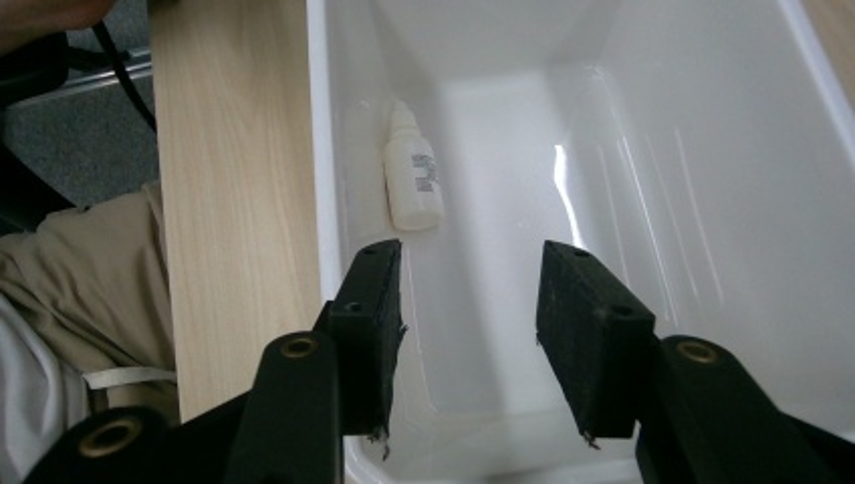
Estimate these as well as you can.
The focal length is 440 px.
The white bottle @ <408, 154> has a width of 3 cm.
